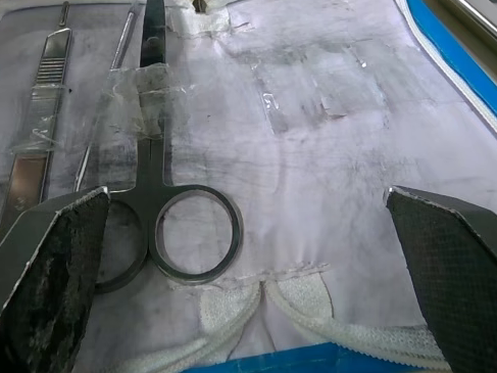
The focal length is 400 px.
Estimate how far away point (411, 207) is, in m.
0.097
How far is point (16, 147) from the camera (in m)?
0.109
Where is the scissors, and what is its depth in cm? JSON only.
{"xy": [151, 196], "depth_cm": 10.0}
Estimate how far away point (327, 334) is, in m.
0.078
